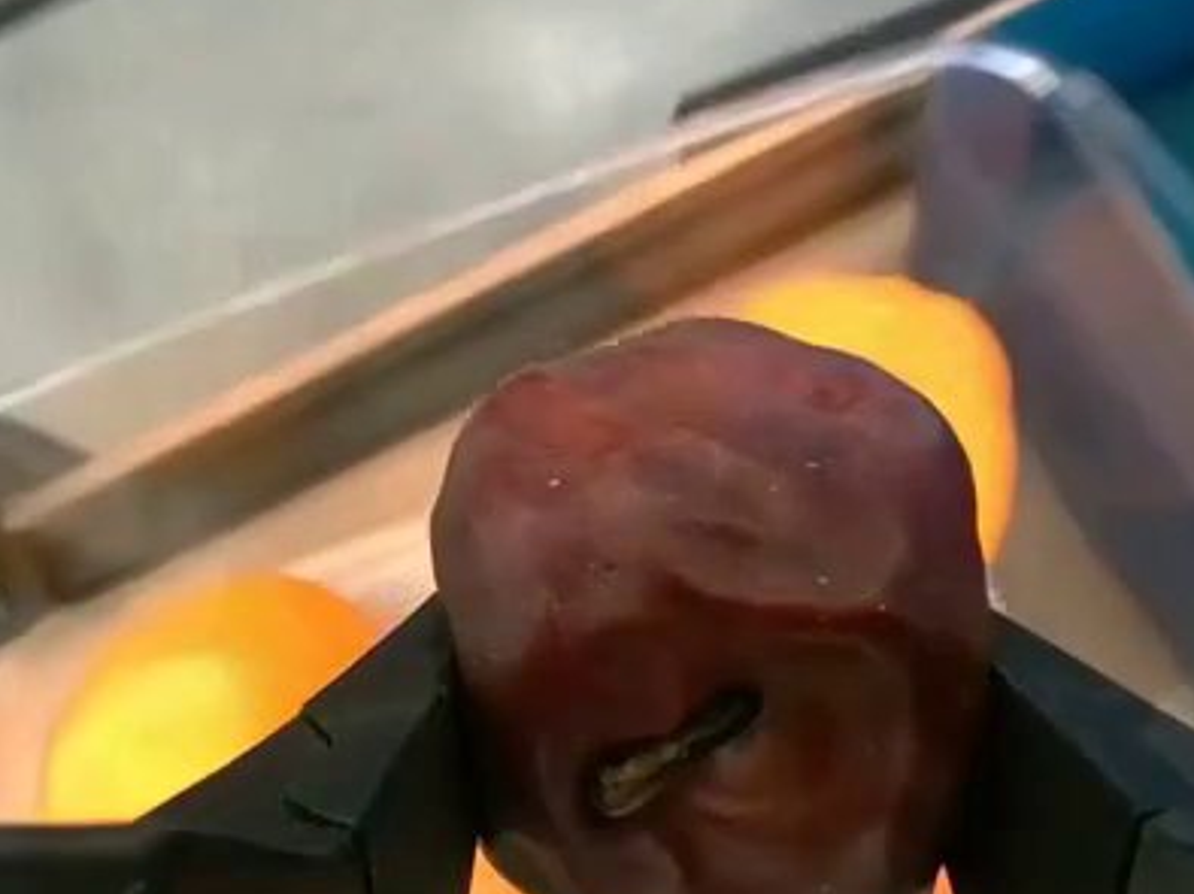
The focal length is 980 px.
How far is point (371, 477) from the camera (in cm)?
27.8
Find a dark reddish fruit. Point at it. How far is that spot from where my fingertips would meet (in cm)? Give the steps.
Where the fingertips would meet: pixel (669, 637), depth ≈ 11.0 cm
Dark reddish fruit: pixel (713, 577), depth ≈ 8.2 cm
Forward = object depth − fingertip depth = 8.2 − 11.0 = -2.8 cm
Right of the fingertips ≈ 0.1 cm
Down from the fingertips ≈ -1.0 cm
Total distance = √(forward² + right² + down²) = √((-2.8)² + 0.1² + (-1.0)²) = 3.0 cm
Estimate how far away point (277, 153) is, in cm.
132.0
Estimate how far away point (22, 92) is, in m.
1.398
